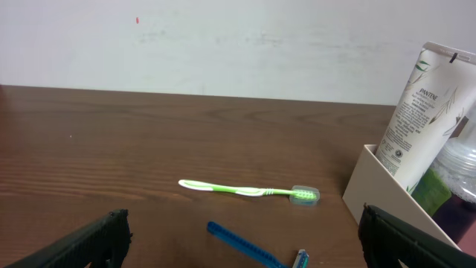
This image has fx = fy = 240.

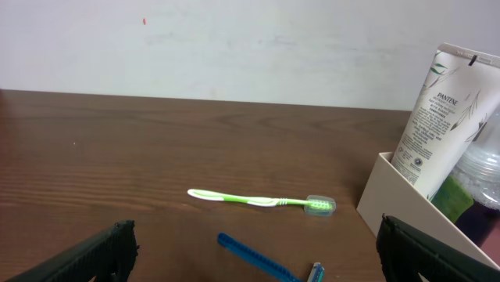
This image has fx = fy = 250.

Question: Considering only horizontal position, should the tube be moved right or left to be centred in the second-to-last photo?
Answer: left

